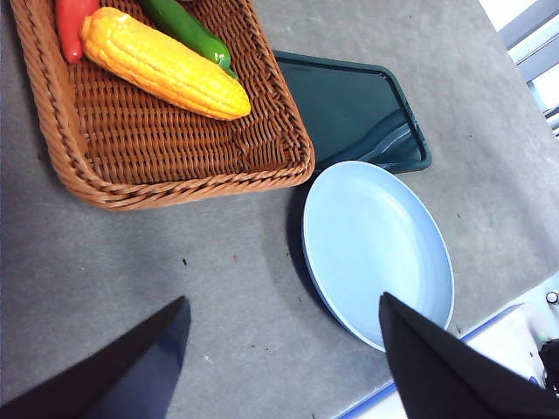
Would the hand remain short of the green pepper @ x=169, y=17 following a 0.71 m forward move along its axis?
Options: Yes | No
No
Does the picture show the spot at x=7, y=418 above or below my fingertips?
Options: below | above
below
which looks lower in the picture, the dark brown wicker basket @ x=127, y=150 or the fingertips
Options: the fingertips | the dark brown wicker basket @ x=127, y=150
the fingertips
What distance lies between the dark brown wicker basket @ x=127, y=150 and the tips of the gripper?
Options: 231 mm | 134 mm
231 mm
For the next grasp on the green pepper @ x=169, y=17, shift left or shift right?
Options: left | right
left
